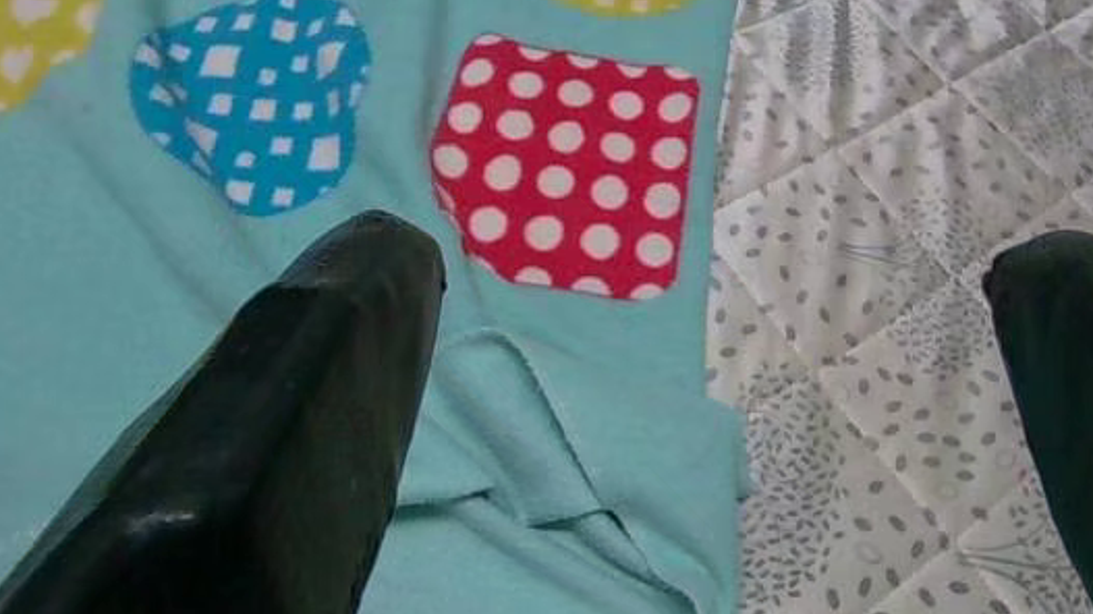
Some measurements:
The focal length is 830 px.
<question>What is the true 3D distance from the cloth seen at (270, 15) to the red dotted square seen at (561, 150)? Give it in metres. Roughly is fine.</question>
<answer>0.18 m</answer>
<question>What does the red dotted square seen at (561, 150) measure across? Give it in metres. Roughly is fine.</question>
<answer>0.14 m</answer>
